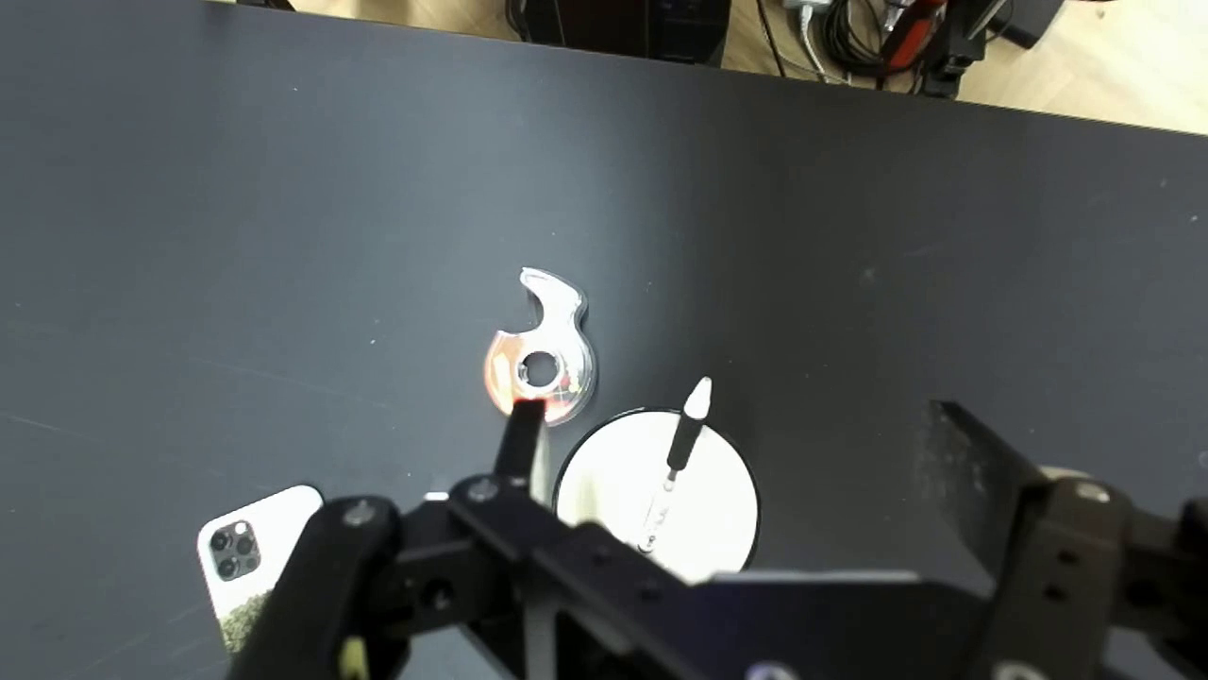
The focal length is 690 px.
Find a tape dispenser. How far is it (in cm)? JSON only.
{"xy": [557, 350], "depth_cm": 41.1}
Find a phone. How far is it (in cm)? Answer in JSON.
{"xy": [256, 552], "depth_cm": 40.6}
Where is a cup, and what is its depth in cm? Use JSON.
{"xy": [722, 496], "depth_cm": 32.3}
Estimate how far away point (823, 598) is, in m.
0.09
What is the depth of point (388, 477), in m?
0.42
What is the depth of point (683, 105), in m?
0.45
